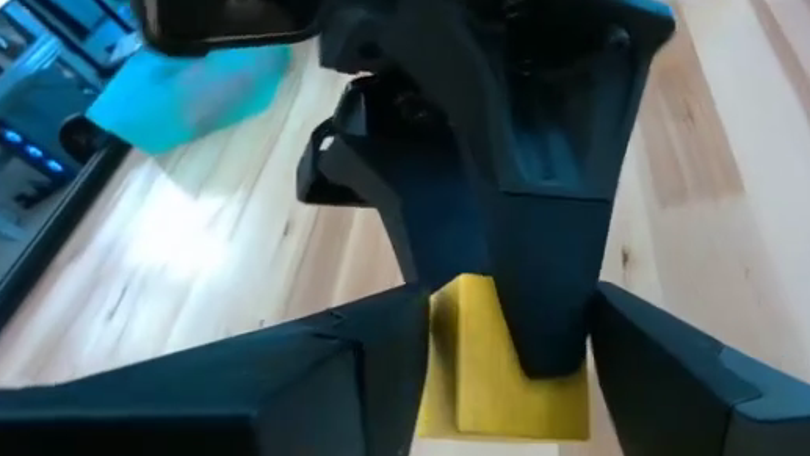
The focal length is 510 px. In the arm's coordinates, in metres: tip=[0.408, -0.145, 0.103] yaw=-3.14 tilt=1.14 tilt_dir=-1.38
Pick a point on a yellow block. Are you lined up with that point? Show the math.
Yellow block: at (484, 403)
Spot straight below the gripper: (507, 306)
Offset right in the picture: about -0.005 m
Offset up in the picture: about -0.021 m
Picture right, in the arm's axes = (cos(yaw), sin(yaw)) = (cos(-3.14), sin(-3.14)) = (-1.000, -0.002)
Picture up, in the arm's axes = (-sin(yaw), cos(yaw)) = (0.002, -1.000)
Move = offset right * picture right + offset up * picture up = -0.005 * (-1.000, -0.002) + (-0.021) * (0.002, -1.000) = (0.005, 0.021) m
Target = tip + move = (0.408, -0.145) + (0.005, 0.021) = (0.413, -0.124) m
Distance to move = sqrt(0.005^2 + 0.021^2) = 0.022 m
Lined up (within 0.02 m)? 0.022 >= 0.02, so no
